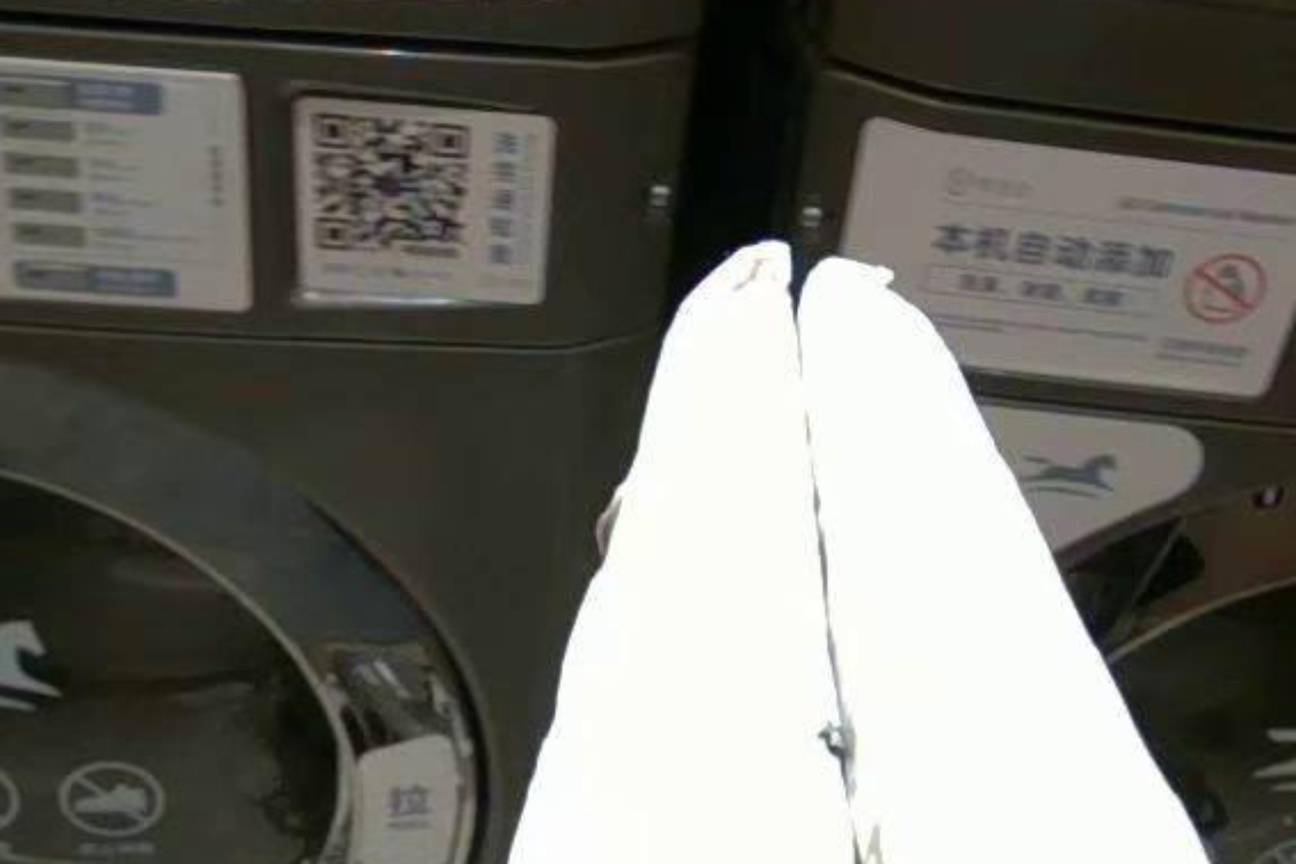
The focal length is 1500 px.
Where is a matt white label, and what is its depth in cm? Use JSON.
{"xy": [1098, 268], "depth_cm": 62.7}
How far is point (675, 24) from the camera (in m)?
0.60
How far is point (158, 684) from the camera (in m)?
0.77
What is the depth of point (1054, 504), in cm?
69.1
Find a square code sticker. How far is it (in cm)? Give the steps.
Pixel: (428, 181)
Edge pixels: (298, 201), (549, 201)
Apparent span = 549 - 298 = 251 px
True span: about 10.3 cm
Depth = focal length * true span / apparent span = 1500 * 10.3 / 251 = 61.6 cm
